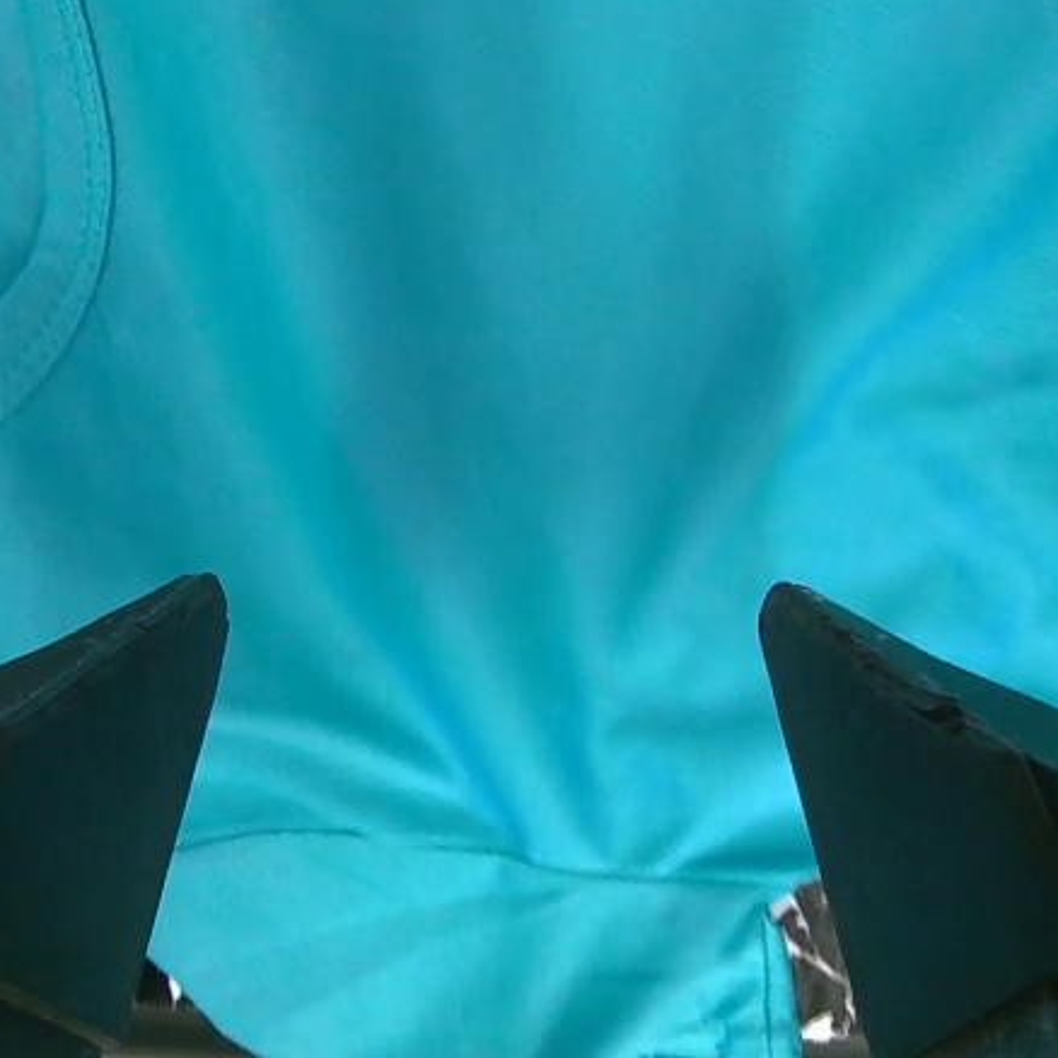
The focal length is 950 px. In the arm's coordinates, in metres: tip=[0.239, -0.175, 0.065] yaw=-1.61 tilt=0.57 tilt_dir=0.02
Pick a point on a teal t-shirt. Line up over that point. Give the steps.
Teal t-shirt: pixel (510, 283)
Spot straight below the gripper: (506, 509)
Offset right in the image ≈ 0.000 m
Offset up in the image ≈ 0.046 m
Image right, in the arm's axes = (cos(yaw), sin(yaw)) = (cos(-1.61), sin(-1.61)) = (-0.039, -0.999)
Image up, in the arm's axes = (-sin(yaw), cos(yaw)) = (0.999, -0.039)
Move = offset right × image right + offset up × image up = 0.000 × (-0.039, -0.999) + 0.046 × (0.999, -0.039) = (0.046, -0.002) m
Target = tip + move = (0.239, -0.175) + (0.046, -0.002) = (0.285, -0.177) m
Distance to move = √(0.046² + (-0.002)²) = 0.046 m
Lined up already (within 0.02 m)? 0.046 ≥ 0.02, so no
